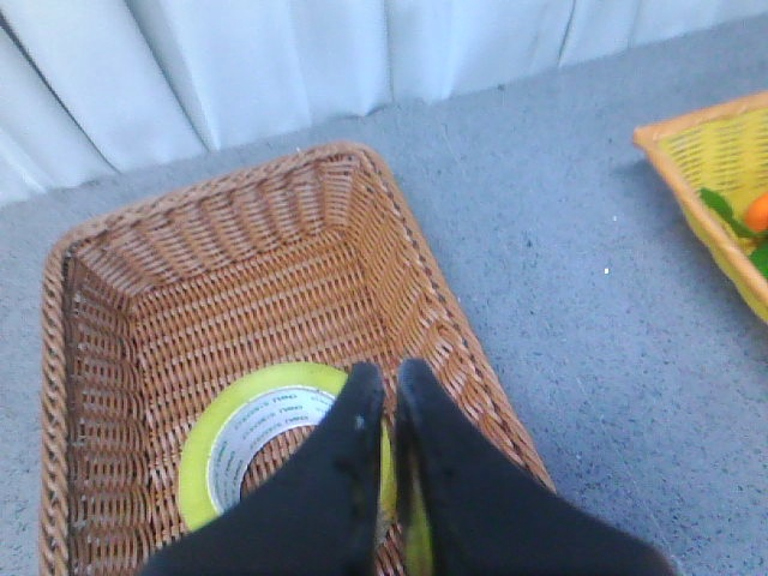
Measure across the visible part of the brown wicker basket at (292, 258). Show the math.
Real span: about 24.2 cm
Opposite edges: (42, 398), (460, 310)
Span in the image = sqrt((460 - 42)^2 + (398 - 310)^2) = 427 px
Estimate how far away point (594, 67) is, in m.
0.572
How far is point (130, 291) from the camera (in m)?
0.437
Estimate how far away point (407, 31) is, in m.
0.516
